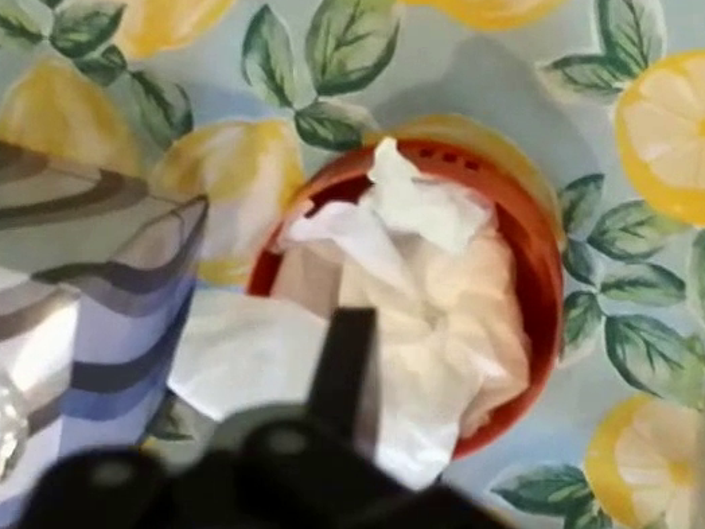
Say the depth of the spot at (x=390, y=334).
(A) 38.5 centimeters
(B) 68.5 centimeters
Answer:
(A) 38.5 centimeters
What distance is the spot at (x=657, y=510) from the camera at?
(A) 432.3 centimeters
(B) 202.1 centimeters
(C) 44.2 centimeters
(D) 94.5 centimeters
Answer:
(C) 44.2 centimeters
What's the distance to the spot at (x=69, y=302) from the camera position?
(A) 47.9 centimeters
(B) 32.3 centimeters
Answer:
(B) 32.3 centimeters
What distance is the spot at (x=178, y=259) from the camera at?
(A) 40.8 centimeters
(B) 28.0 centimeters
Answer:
(A) 40.8 centimeters
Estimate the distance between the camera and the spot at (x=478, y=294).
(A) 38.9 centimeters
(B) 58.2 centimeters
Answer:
(A) 38.9 centimeters
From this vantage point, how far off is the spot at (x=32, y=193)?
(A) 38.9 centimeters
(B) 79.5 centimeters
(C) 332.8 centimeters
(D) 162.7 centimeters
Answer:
(A) 38.9 centimeters
